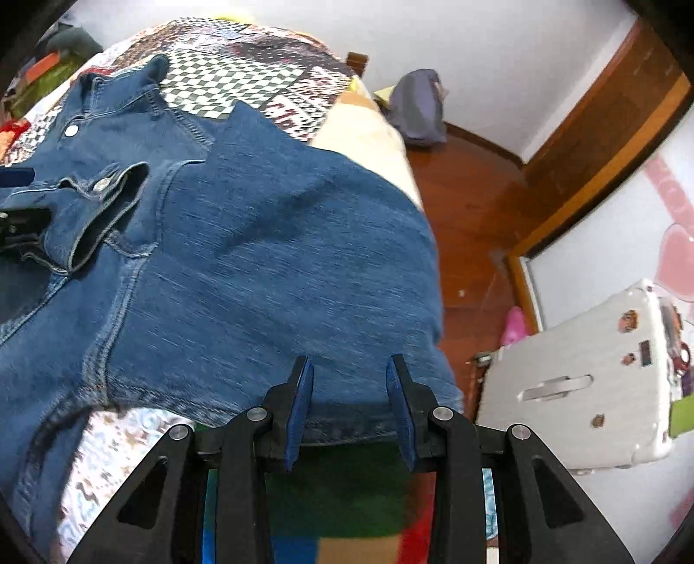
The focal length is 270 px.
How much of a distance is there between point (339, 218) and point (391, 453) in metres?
0.132

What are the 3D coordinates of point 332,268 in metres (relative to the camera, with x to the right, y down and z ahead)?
(-0.008, -0.007, 0.143)

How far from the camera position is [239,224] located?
0.431ft

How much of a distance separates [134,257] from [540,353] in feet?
2.565

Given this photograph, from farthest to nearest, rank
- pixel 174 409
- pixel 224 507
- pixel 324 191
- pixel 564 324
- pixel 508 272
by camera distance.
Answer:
pixel 508 272
pixel 564 324
pixel 324 191
pixel 174 409
pixel 224 507

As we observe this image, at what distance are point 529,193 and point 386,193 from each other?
191.2cm

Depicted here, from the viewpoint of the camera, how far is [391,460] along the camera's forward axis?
0.370 feet

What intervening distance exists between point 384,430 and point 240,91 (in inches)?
14.85

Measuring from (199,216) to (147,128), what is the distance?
0.182 meters

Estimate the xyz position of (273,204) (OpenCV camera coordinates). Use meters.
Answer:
(-0.040, -0.042, 0.137)

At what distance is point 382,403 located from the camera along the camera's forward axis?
118 millimetres

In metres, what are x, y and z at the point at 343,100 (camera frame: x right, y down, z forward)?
(-0.004, -0.222, 0.272)

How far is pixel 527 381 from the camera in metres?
0.544

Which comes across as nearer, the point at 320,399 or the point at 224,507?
the point at 224,507

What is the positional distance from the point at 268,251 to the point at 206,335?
2.14 inches

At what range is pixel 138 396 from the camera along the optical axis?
8.8 centimetres

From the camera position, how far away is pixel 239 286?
127 mm

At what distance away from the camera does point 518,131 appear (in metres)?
1.392

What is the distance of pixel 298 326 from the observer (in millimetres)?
125

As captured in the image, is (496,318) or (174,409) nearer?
(174,409)

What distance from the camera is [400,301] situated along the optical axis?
0.467ft

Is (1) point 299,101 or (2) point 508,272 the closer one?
(1) point 299,101

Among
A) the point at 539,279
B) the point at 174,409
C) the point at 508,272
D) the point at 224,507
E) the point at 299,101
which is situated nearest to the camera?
the point at 224,507
